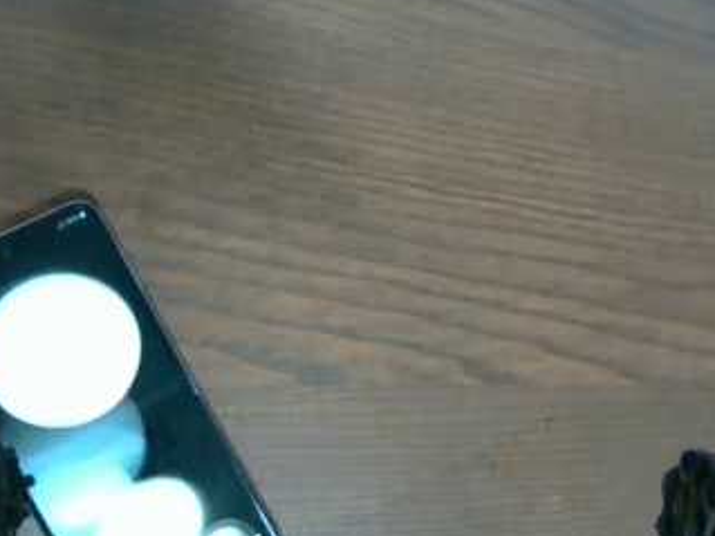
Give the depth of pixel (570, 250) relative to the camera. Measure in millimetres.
374 mm
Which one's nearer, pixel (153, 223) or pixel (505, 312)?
pixel (153, 223)
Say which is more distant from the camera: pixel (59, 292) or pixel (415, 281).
pixel (415, 281)
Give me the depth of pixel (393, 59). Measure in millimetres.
349 mm
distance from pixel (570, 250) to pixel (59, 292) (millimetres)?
244 mm
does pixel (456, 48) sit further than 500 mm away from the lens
nope
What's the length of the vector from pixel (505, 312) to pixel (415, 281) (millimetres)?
50 mm
